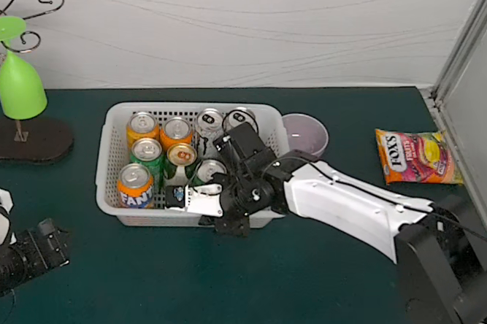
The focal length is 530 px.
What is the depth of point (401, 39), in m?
1.195
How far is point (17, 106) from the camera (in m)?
0.972
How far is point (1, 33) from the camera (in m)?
0.885
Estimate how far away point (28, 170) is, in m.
1.115
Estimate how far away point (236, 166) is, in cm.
76.7
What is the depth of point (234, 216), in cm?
82.4
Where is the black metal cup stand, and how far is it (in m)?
(27, 140), 1.138 m
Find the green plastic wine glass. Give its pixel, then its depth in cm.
(22, 96), 95.5 cm
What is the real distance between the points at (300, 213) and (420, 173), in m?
0.521
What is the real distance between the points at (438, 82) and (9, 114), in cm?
98.1
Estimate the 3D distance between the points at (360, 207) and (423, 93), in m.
0.811
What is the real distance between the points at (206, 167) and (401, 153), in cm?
43.9
